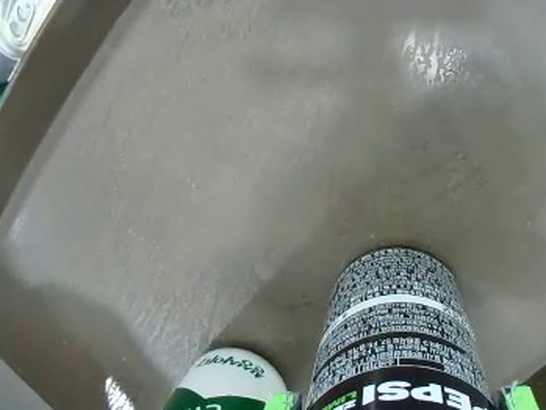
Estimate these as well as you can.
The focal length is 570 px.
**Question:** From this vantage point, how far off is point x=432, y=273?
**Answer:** Roughly 190 millimetres

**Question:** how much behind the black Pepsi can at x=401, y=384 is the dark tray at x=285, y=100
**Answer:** Roughly 121 millimetres

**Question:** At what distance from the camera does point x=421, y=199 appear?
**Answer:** Roughly 235 millimetres

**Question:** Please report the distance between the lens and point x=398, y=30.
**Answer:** Roughly 220 millimetres

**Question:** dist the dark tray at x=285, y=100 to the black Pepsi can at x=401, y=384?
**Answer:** Roughly 149 millimetres

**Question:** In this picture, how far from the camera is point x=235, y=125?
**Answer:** Roughly 249 millimetres

